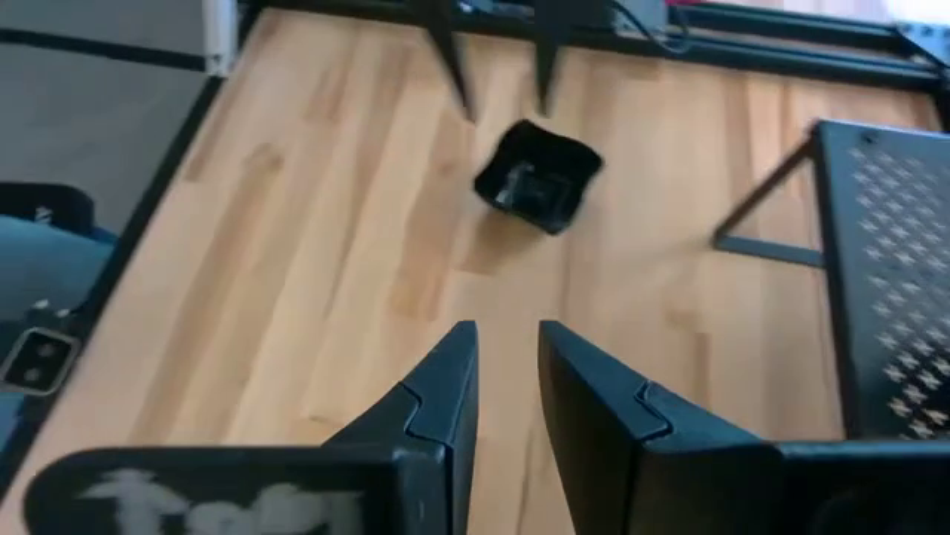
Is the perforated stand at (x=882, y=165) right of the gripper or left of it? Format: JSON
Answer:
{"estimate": "right"}
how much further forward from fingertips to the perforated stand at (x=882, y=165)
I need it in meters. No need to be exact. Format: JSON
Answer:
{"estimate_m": 0.18}
